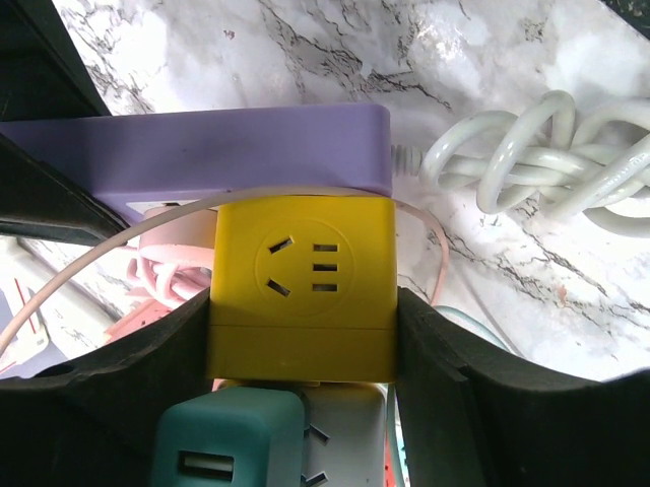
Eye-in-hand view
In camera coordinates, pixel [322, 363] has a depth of 4.6 inches.
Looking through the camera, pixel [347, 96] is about 7.9 inches away.
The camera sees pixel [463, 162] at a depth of 6.8 inches.
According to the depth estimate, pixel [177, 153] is 5.3 inches from the camera.
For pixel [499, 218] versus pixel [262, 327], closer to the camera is pixel [262, 327].
